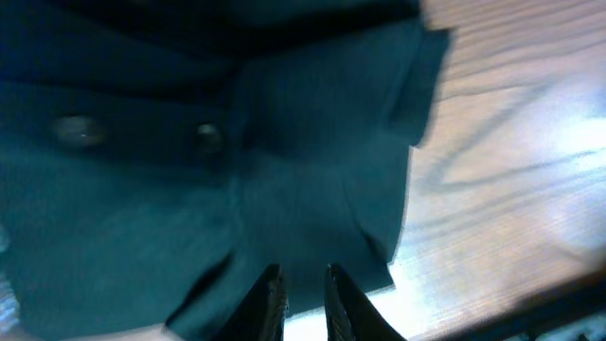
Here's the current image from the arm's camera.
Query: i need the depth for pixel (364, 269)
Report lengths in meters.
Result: About 0.224 m.
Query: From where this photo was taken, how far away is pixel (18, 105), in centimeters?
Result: About 14.8 cm.
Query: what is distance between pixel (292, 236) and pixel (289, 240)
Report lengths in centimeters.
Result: About 0.3 cm.
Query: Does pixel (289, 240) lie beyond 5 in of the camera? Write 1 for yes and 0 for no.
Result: 1
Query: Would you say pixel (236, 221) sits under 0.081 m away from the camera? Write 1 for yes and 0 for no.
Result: 0
